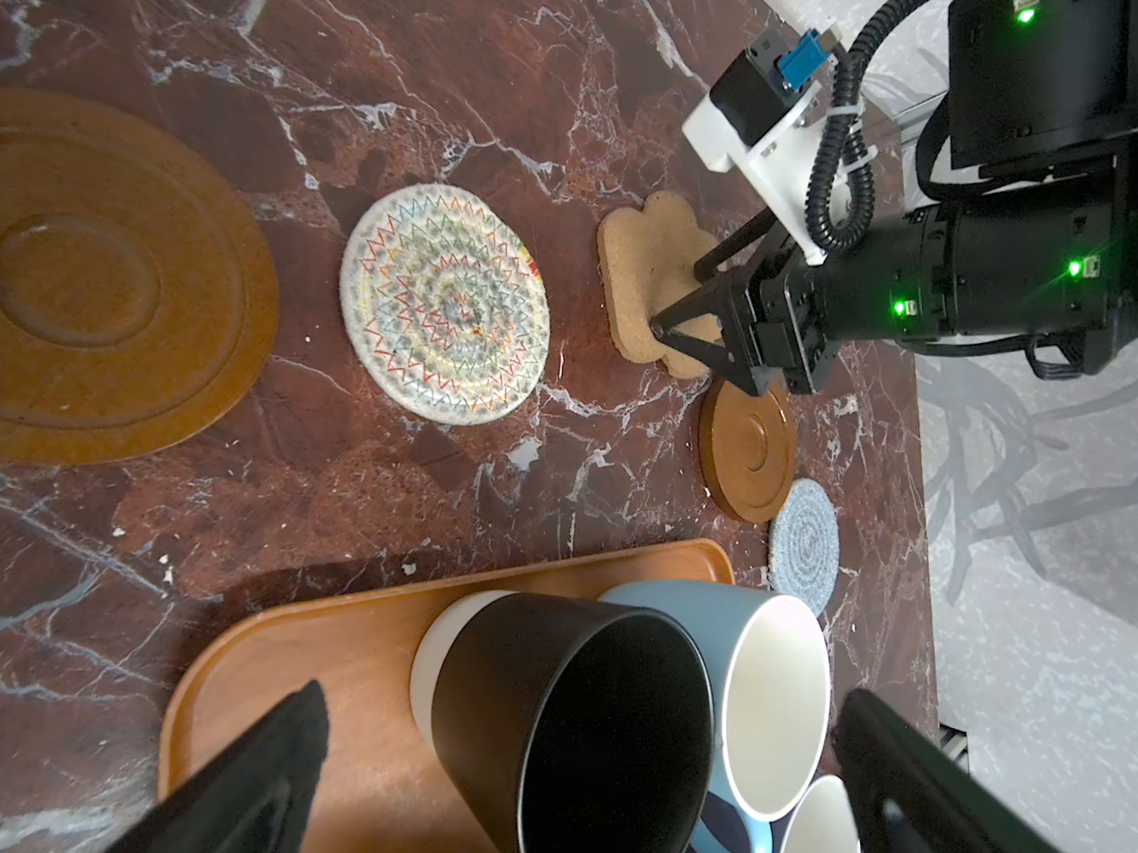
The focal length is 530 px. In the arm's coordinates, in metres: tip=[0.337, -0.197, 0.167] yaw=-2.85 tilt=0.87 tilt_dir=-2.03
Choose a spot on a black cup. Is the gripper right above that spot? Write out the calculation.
Black cup: pixel (574, 698)
Going straight down, the gripper lands at: (339, 604)
Offset right in the picture ≈ 0.099 m
Offset up in the picture ≈ -0.049 m
Picture right, in the arm's axes = (cos(yaw), sin(yaw)) = (cos(-2.85), sin(-2.85)) = (-0.958, -0.287)
Picture up, in the arm's axes = (-sin(yaw), cos(yaw)) = (0.287, -0.958)
Move = offset right * picture right + offset up * picture up = 0.099 * (-0.958, -0.287) + (-0.049) * (0.287, -0.958) = (-0.109, 0.019) m
New position = tip + move = (0.337, -0.197) + (-0.109, 0.019) = (0.228, -0.178) m
Distance to move = sqrt((-0.109)^2 + 0.019^2) = 0.111 m
Lined up (within 0.02 m)? 0.111 >= 0.02, so no
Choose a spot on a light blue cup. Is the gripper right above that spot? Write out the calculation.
Light blue cup: pixel (751, 737)
Going straight down, the gripper lands at: (339, 604)
Offset right in the picture ≈ 0.168 m
Offset up in the picture ≈ -0.068 m
Picture right, in the arm's axes = (cos(yaw), sin(yaw)) = (cos(-2.85), sin(-2.85)) = (-0.958, -0.287)
Picture up, in the arm's axes = (-sin(yaw), cos(yaw)) = (0.287, -0.958)
Move = offset right * picture right + offset up * picture up = 0.168 * (-0.958, -0.287) + (-0.068) * (0.287, -0.958) = (-0.180, 0.017) m
New position = tip + move = (0.337, -0.197) + (-0.180, 0.017) = (0.157, -0.180) m
Distance to move = sqrt((-0.180)^2 + 0.017^2) = 0.181 m
Lined up (within 0.02 m)? 0.181 >= 0.02, so no
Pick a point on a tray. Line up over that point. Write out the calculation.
Tray: pixel (395, 835)
Going straight down, the gripper lands at: (339, 604)
Offset right in the picture ≈ 0.030 m
Offset up in the picture ≈ -0.094 m
Picture right, in the arm's axes = (cos(yaw), sin(yaw)) = (cos(-2.85), sin(-2.85)) = (-0.958, -0.287)
Picture up, in the arm's axes = (-sin(yaw), cos(yaw)) = (0.287, -0.958)
Move = offset right * picture right + offset up * picture up = 0.030 * (-0.958, -0.287) + (-0.094) * (0.287, -0.958) = (-0.056, 0.081) m
New position = tip + move = (0.337, -0.197) + (-0.056, 0.081) = (0.281, -0.116) m
Distance to move = sqrt((-0.056)^2 + 0.081^2) = 0.098 m
Lined up before the move (within 0.02 m)? 0.098 >= 0.02, so no
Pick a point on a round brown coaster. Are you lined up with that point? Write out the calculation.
Round brown coaster: pixel (56, 282)
Going straight down, the gripper lands at: (339, 604)
Offset right in the picture ≈ -0.088 m
Offset up in the picture ≈ 0.101 m
Picture right, in the arm's axes = (cos(yaw), sin(yaw)) = (cos(-2.85), sin(-2.85)) = (-0.958, -0.287)
Picture up, in the arm's axes = (-sin(yaw), cos(yaw)) = (0.287, -0.958)
Move = offset right * picture right + offset up * picture up = -0.088 * (-0.958, -0.287) + 0.101 * (0.287, -0.958) = (0.113, -0.072) m
New position = tip + move = (0.337, -0.197) + (0.113, -0.072) = (0.450, -0.269) m
Distance to move = sqrt(0.113^2 + (-0.072)^2) = 0.134 m
Lined up (within 0.02 m)? 0.134 >= 0.02, so no
